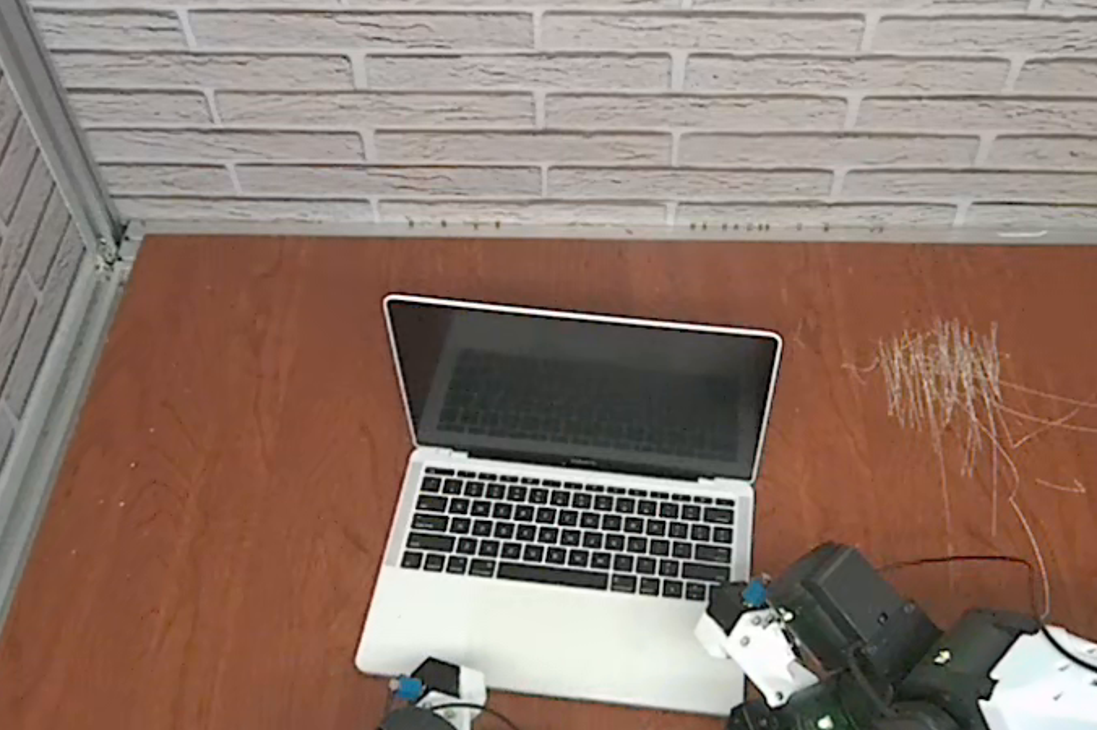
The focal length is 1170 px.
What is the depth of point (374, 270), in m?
1.208
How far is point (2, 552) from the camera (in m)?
1.040
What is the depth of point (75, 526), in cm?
101.8
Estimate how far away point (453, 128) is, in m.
1.172
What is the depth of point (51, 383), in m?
1.159
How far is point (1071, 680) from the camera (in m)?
0.586
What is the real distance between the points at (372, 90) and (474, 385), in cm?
30.5
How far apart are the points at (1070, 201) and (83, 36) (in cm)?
99.6
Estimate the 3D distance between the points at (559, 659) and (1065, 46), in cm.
72.1
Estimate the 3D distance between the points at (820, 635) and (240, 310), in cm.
70.8
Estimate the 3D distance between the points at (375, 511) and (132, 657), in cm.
22.4
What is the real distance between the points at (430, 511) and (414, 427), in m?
0.077
